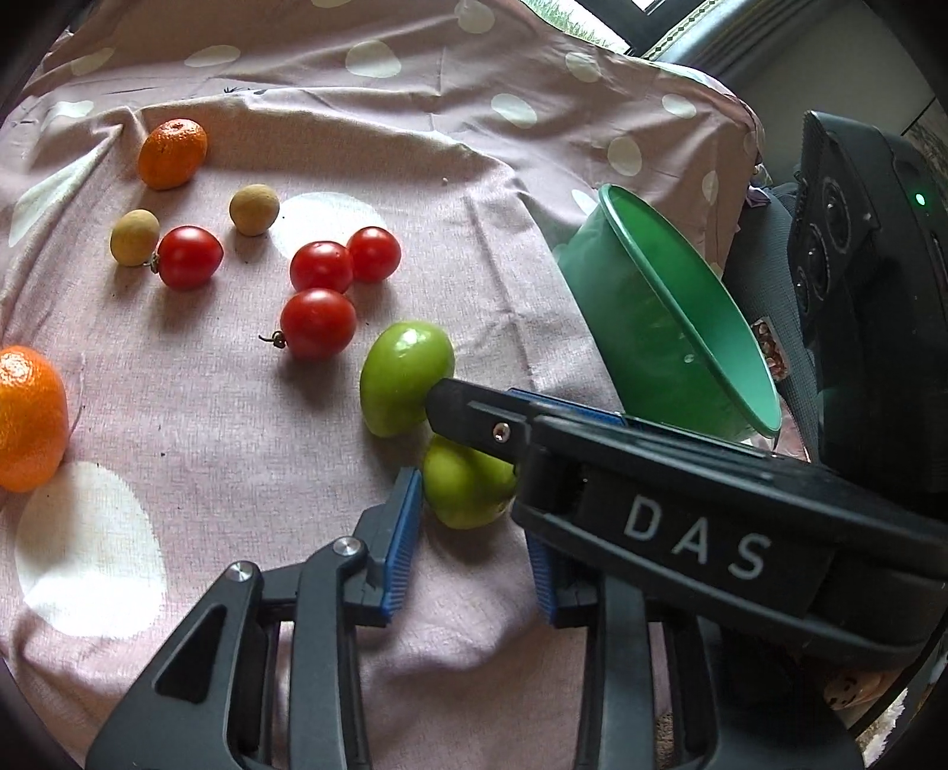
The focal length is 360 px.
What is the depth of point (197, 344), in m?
0.111
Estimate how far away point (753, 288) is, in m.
0.571
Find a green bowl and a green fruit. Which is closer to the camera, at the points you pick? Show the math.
Green bowl: pixel (682, 356), depth ≈ 14.7 cm
Green fruit: pixel (413, 354), depth ≈ 12.2 cm
Comparison: 12.2 < 14.7
Closer: green fruit
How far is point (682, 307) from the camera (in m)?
0.301
